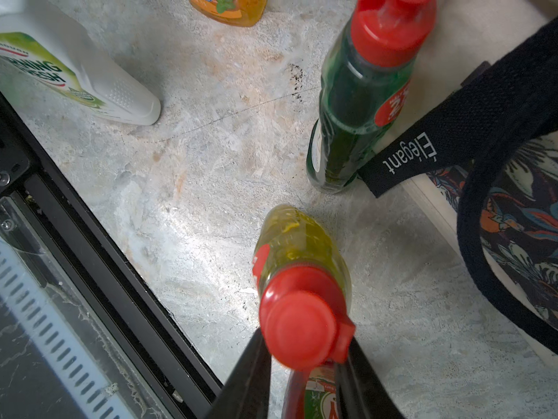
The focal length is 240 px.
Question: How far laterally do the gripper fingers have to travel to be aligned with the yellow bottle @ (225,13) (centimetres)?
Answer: left 8.7 centimeters

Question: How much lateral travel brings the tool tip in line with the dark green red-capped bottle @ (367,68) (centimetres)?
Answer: right 2.8 centimeters

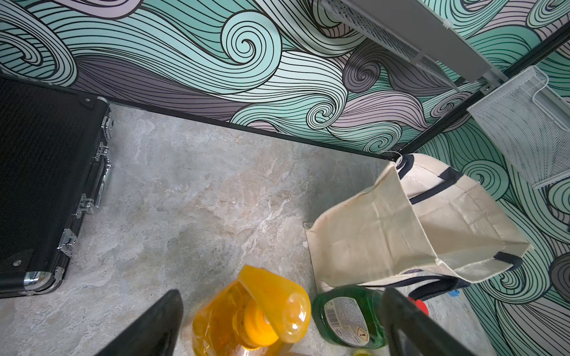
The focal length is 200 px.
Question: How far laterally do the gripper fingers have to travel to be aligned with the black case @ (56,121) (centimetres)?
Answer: left 34.6 centimeters

